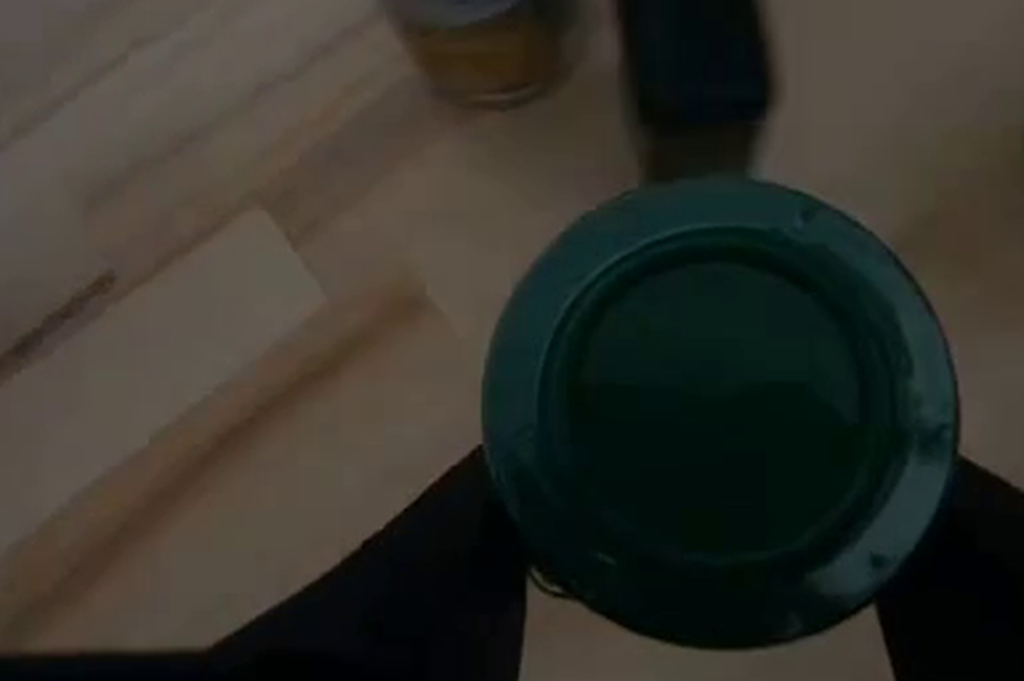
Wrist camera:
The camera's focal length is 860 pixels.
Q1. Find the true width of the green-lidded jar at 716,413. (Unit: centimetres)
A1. 4.3

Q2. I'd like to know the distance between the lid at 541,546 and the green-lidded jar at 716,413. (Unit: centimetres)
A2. 2.0

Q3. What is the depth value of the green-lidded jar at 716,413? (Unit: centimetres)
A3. 8.0

